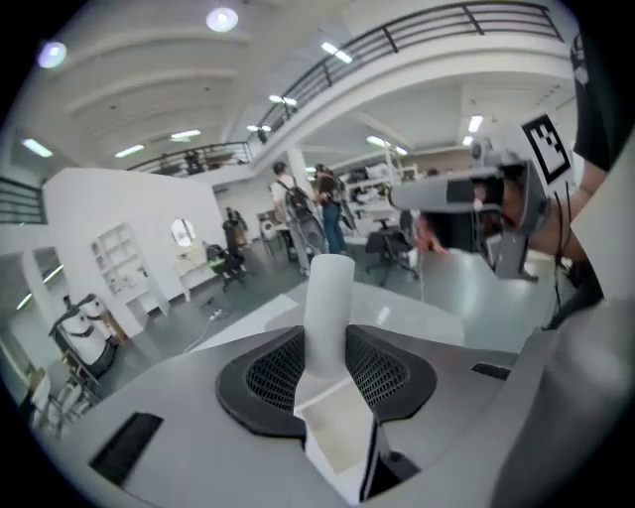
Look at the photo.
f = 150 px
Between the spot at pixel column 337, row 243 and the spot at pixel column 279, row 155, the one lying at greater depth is the spot at pixel column 279, row 155.
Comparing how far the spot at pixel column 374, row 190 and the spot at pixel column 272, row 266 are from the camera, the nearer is the spot at pixel column 374, row 190.
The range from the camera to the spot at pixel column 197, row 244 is 2.47 m.
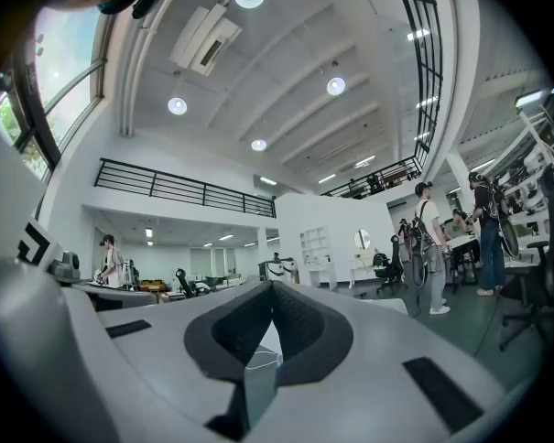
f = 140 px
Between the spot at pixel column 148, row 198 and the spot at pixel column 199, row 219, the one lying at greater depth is the spot at pixel column 199, row 219.
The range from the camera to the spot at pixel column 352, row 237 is 3.53 m.
